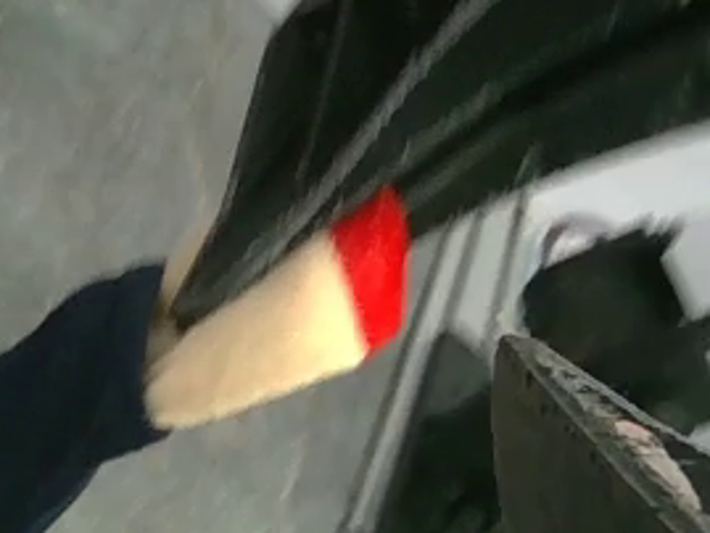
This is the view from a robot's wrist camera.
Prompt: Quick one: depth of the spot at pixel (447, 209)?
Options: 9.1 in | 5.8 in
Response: 9.1 in

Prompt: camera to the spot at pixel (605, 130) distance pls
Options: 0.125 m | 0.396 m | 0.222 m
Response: 0.222 m

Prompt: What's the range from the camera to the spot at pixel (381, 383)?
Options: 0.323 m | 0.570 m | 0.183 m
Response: 0.570 m

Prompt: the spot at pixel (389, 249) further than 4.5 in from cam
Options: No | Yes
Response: Yes

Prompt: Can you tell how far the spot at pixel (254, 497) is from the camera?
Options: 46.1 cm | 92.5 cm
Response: 46.1 cm

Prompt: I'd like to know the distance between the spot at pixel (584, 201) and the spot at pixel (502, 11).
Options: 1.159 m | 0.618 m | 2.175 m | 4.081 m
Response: 0.618 m

